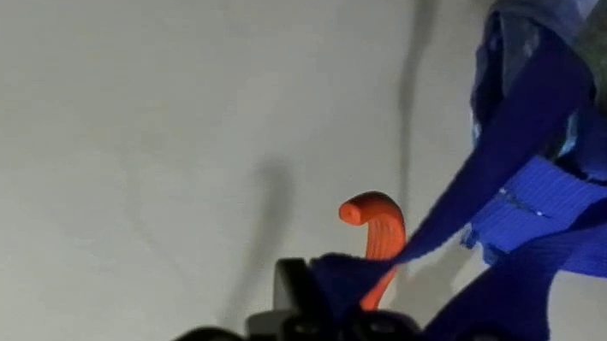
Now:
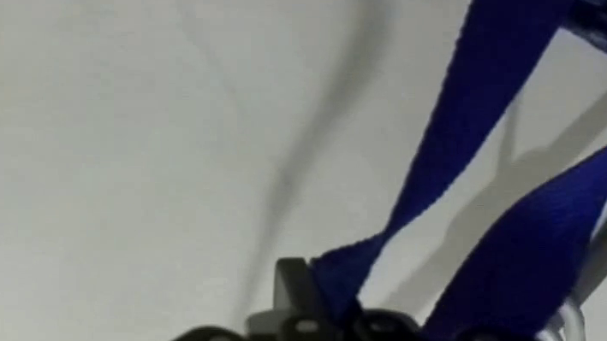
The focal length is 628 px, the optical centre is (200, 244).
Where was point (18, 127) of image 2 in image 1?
[20, 329]
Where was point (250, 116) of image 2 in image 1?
[188, 288]
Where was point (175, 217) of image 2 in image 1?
out of view
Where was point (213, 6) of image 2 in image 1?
[150, 214]
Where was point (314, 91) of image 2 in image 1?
[235, 260]
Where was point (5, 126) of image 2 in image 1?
[11, 329]
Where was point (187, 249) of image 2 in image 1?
out of view
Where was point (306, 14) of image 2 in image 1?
[221, 205]
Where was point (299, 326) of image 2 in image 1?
on the gripper
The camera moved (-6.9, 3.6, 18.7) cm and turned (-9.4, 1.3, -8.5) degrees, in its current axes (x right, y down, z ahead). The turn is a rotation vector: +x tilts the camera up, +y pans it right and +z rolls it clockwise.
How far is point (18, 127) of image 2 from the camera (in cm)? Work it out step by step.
Match in image 1: (20, 329)
Lens distortion: small
Corrected for the turn = (20, 329) rotated by (9.4, -1.3, 8.5) degrees = (2, 197)
Disparity in y = 197 - 127 = 70 px
Pixels from centre = 197 - 244 = -47 px
Depth = (focal length · move down - pixels from centre · move ahead) / disparity = (628 · 3.6 - (-47) · 18.7) / 70 = (2260.8 - (-878.9)) / 70 = 3139.7 / 70 = 44.9 cm
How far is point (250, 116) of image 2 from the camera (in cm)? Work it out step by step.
Match in image 1: (188, 288)
Lens distortion: small
Corrected for the turn = (188, 288) rotated by (9.4, -1.3, 8.5) degrees = (175, 182)
Disparity in x = 175 - 250 = -75 px
Pixels from centre = 175 - 200 = -25 px
Depth = (focal length · move right - pixels from centre · move ahead) / disparity = (628 · (-6.9) - (-25) · 18.7) / (-75) = (-4333.2 - (-467.5)) / (-75) = -3865.7 / (-75) = 51.5 cm
